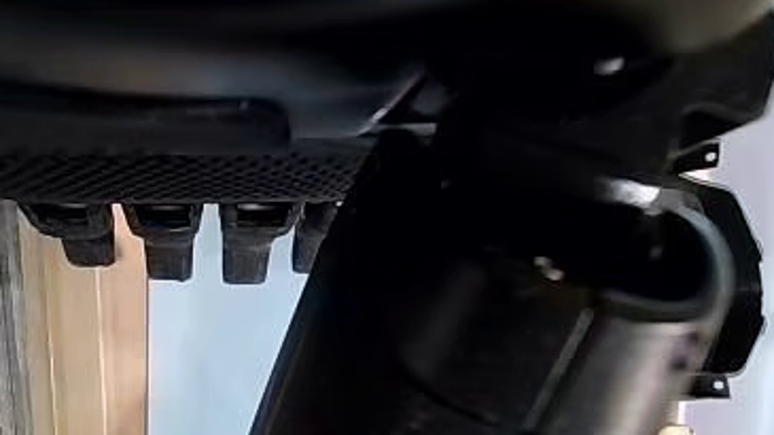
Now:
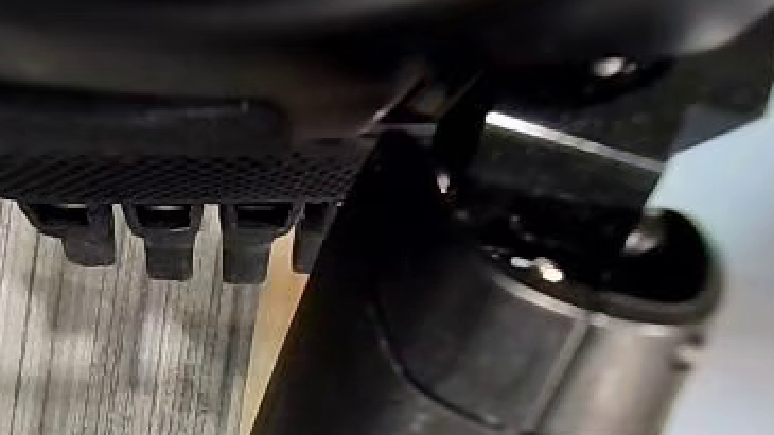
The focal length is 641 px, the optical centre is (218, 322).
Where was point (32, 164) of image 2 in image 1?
on the gripper
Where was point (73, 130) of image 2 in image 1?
on the gripper
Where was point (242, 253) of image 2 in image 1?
on the gripper
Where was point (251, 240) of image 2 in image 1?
on the gripper
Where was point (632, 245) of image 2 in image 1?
on the gripper
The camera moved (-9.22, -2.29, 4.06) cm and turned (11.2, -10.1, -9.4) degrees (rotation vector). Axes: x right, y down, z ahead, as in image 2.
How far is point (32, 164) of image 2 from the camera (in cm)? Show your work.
Match in image 1: it moves with the camera, so can't triangulate
Estimated depth ≈ 8.8 cm
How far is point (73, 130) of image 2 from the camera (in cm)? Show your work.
Match in image 1: it moves with the camera, so can't triangulate
Estimated depth ≈ 6.9 cm
